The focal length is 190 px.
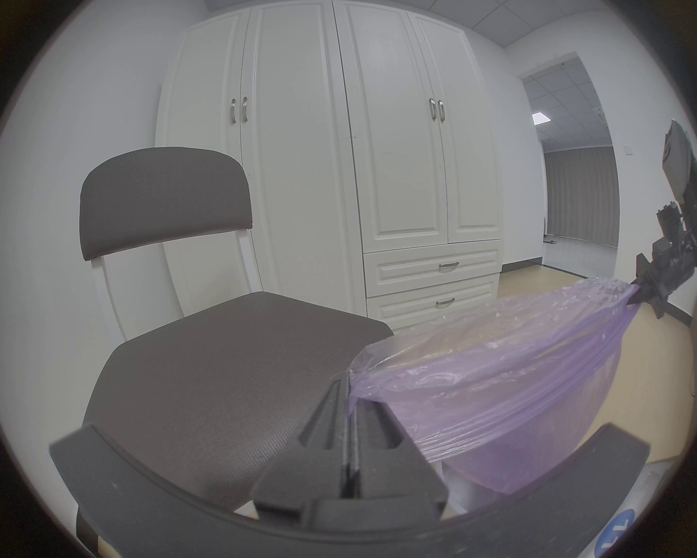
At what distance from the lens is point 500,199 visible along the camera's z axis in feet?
2.49

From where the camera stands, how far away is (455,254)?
785 mm

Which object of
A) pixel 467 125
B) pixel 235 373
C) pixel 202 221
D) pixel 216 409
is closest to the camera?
pixel 216 409

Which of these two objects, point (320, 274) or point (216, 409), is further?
point (320, 274)

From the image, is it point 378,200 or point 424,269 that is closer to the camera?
point 378,200

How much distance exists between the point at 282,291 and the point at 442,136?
93.6 centimetres

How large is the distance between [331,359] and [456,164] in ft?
3.01

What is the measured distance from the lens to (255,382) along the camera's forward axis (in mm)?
150

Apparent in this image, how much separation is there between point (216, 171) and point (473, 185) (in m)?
0.98

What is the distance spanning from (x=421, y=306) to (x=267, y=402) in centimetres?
81.3

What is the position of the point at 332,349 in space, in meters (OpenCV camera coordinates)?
(-0.017, 0.076, 0.197)

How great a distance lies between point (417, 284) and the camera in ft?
2.60

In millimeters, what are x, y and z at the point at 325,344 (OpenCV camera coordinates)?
(-26, 73, 207)

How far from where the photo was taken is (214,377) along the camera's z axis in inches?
6.05

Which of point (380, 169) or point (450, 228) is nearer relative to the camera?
point (380, 169)

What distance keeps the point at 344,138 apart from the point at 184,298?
89.0 centimetres

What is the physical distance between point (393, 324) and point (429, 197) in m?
0.57

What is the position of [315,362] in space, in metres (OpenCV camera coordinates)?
(-0.033, 0.083, 0.179)

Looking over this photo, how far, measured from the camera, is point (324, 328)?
0.797 ft

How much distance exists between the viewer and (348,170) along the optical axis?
2.032 ft

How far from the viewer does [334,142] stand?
58.2 centimetres

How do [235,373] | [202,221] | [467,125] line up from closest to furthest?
[235,373]
[202,221]
[467,125]

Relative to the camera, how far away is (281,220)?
2.064 ft
